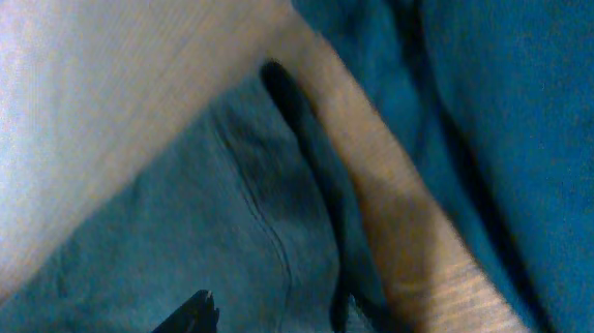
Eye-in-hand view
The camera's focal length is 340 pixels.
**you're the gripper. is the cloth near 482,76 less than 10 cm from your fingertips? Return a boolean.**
True

